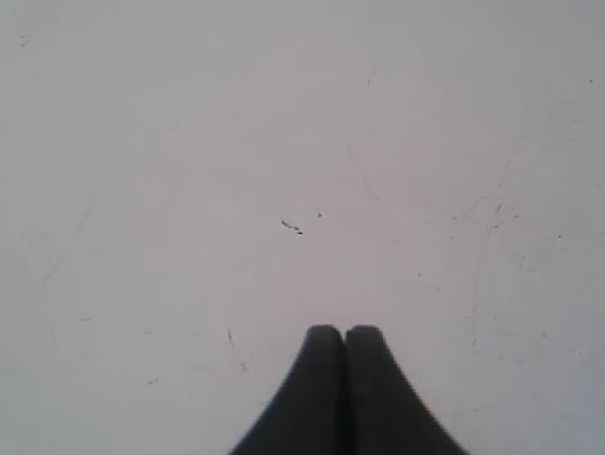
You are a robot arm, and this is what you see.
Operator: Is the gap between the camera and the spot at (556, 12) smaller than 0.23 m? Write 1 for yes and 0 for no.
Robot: 0
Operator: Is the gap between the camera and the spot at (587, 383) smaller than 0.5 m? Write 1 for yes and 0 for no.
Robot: 1
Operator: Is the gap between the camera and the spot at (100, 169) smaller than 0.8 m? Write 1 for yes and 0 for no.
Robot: 1
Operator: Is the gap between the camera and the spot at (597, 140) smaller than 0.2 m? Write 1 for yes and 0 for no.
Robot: 0
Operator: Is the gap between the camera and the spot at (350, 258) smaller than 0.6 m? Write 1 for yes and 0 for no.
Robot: 1
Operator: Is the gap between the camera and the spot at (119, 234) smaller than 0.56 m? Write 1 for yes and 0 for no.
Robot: 1
